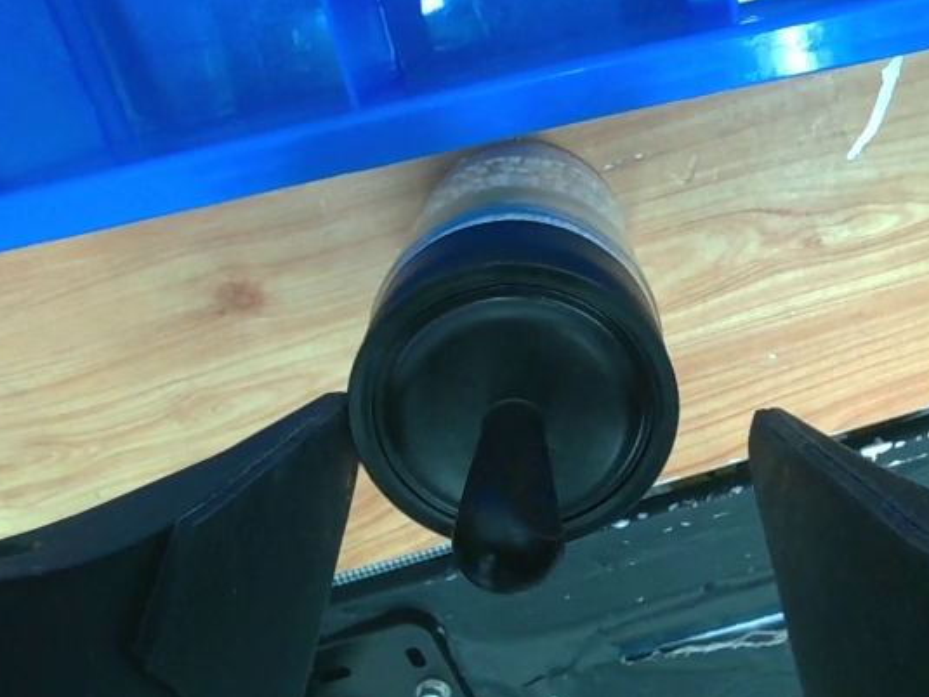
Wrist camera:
the blue bin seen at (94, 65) lateral position vs fingertips	12.5 cm to the left
fingers to the blue bin forward along the tool axis	9.7 cm
